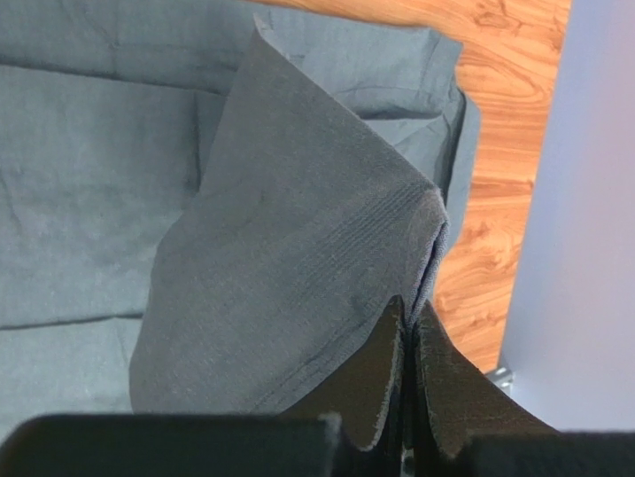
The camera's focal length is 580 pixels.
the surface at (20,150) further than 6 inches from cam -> yep
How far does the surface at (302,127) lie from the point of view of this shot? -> approx. 8.6 inches
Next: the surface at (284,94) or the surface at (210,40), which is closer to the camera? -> the surface at (284,94)
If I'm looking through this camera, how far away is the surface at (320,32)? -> approx. 16.0 inches
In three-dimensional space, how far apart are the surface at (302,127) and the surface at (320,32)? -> approx. 8.5 inches
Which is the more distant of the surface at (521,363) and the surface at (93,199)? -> the surface at (521,363)
